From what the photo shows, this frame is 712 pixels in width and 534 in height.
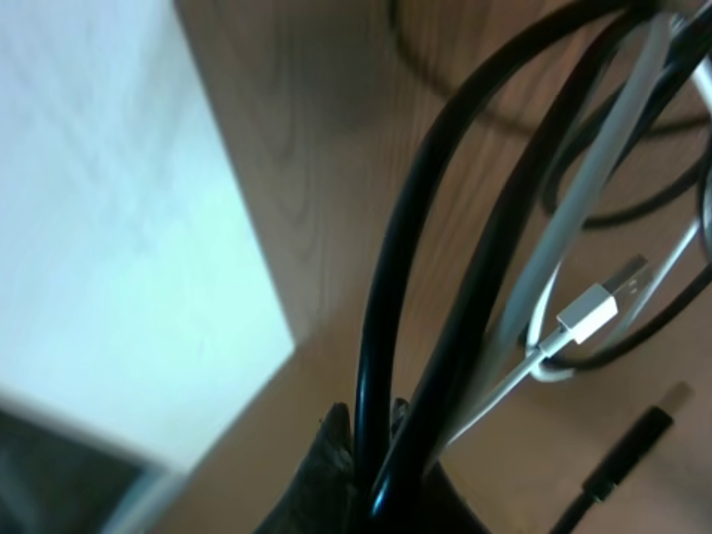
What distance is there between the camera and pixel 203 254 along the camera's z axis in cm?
67.2

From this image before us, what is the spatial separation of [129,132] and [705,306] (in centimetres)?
50.0

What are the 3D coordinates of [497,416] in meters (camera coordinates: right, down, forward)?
(0.191, 0.201, 0.648)

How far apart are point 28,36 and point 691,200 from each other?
0.46 m

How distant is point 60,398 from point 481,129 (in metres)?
0.60

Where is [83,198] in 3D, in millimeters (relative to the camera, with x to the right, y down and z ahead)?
(-268, -68, 472)

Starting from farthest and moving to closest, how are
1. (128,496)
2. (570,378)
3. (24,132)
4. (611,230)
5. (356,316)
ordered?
(128,496)
(356,316)
(570,378)
(24,132)
(611,230)

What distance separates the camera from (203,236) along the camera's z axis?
65.1 centimetres

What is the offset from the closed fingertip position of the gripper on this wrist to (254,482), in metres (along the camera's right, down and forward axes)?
(-0.217, 0.427, 0.933)

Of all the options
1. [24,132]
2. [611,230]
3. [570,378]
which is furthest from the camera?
[570,378]

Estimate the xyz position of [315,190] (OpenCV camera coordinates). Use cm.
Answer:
(-4.3, -8.2, 51.6)

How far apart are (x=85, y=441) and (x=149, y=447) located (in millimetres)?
167

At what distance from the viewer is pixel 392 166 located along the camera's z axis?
1.310ft

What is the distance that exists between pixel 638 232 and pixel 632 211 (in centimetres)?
1.6

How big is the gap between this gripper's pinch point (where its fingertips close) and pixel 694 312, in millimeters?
301

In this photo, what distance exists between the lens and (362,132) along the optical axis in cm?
39.1

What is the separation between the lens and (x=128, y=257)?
0.56m

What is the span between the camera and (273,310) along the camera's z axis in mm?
950

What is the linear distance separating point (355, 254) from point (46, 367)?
15.05 inches

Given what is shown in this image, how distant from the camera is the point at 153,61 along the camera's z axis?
1.483 ft

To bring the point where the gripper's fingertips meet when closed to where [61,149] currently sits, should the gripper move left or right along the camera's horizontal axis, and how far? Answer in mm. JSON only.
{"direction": "left", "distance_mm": 263}

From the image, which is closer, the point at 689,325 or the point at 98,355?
the point at 689,325

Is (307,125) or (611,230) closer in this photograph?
(611,230)

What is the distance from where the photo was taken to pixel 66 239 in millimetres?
482

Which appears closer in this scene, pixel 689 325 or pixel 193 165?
pixel 689 325

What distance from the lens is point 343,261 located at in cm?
60.8

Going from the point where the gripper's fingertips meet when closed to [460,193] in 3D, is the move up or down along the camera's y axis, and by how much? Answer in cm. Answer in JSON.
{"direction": "up", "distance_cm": 9.1}
